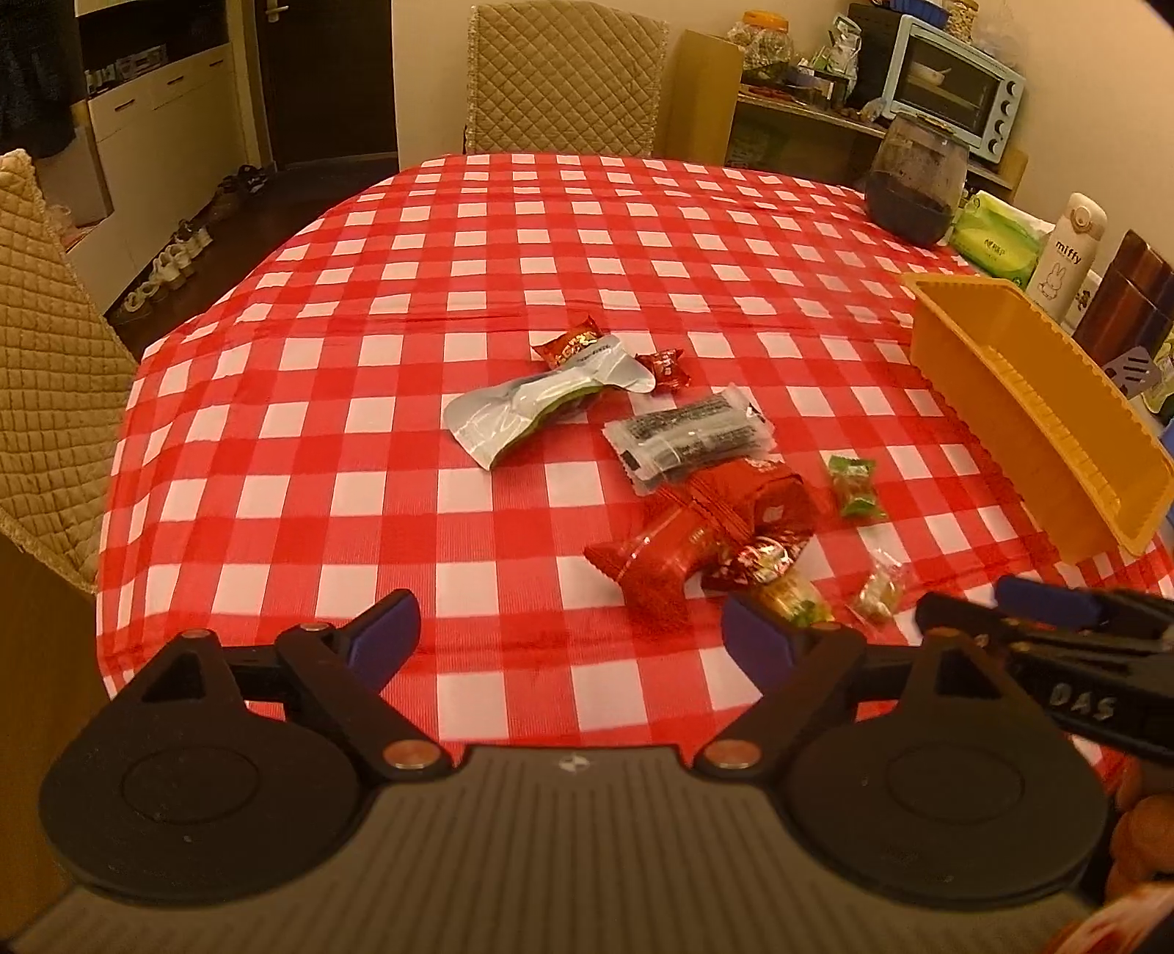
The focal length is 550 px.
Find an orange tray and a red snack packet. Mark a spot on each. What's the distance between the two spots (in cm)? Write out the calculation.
Orange tray: at (972, 362), depth ~ 30.0 cm
Red snack packet: at (556, 352), depth ~ 32.8 cm
Offset across the image ~ 28.6 cm
Depth offset = 32.8 - 30.0 = 2.8 cm
Total distance = sqrt(offset across the image**2 + depth offset**2) = sqrt(28.6**2 + 2.8**2) = 28.7 cm
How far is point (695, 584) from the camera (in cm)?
24.1
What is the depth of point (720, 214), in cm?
50.6
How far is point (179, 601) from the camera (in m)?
0.209
